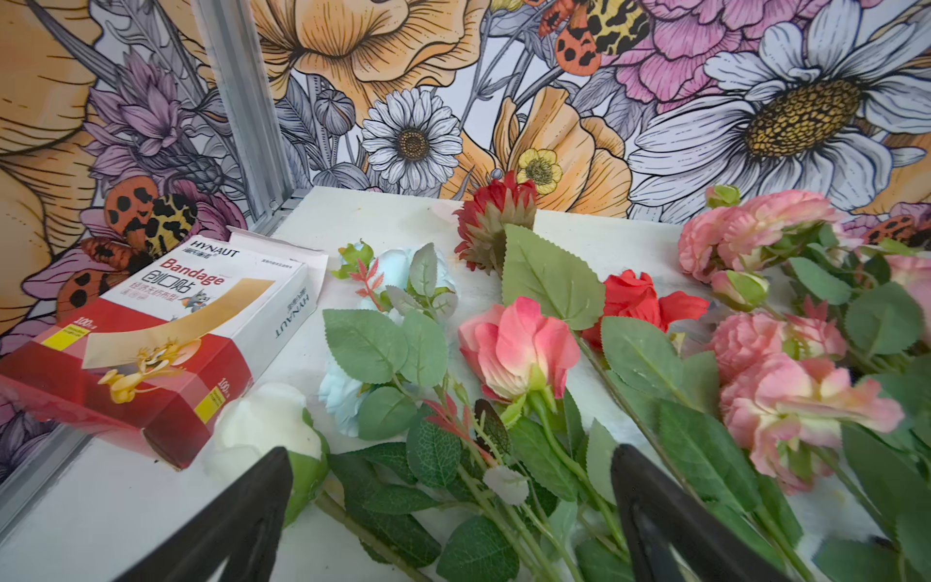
Does the red rose lie left or right of the jaws?
Right
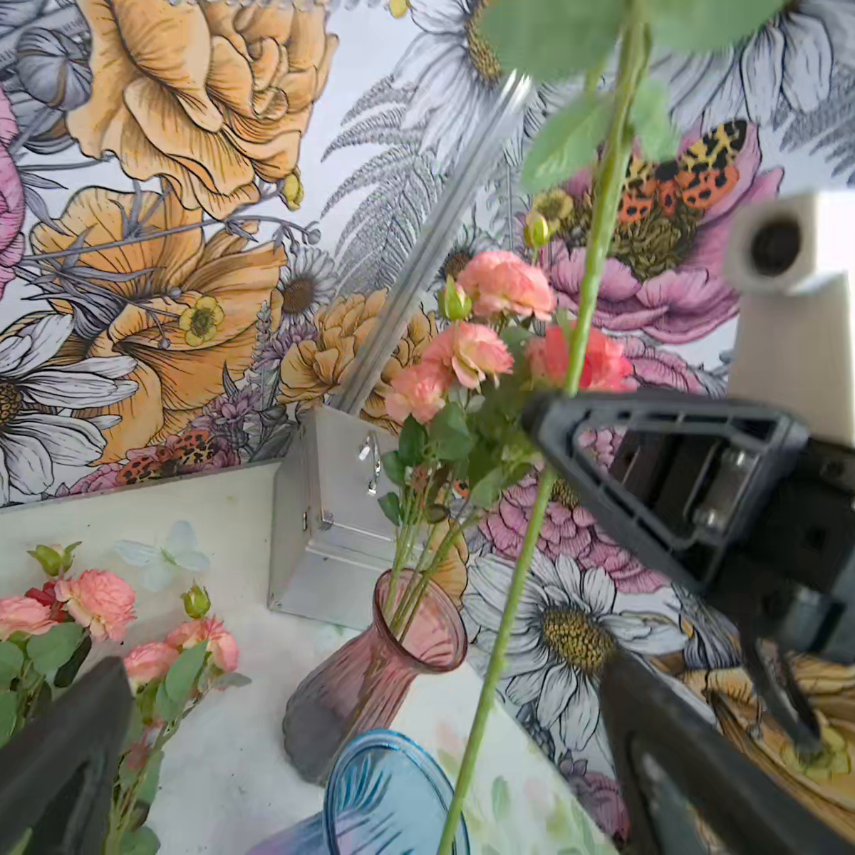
Does the pink vase at (x=345, y=702) lie left or right of the jaws?
Left
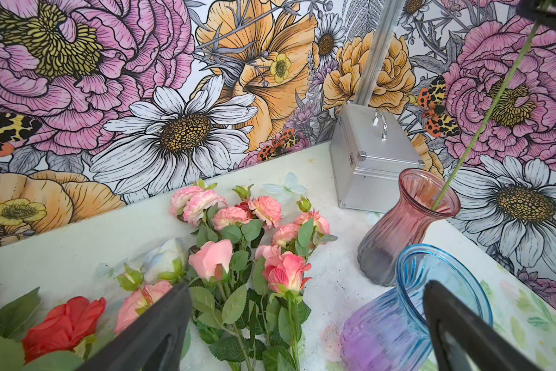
Does the red rose at (x=69, y=323) lie left or right of the jaws?
Left
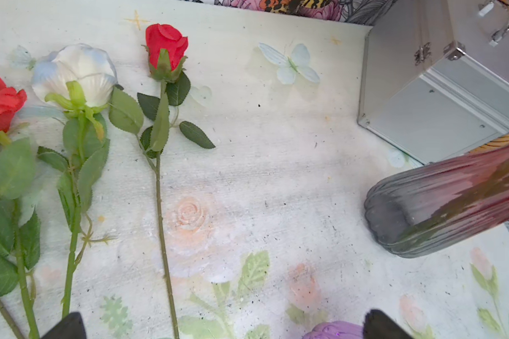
Does the smoky pink vase lie left or right of the jaws?
Right
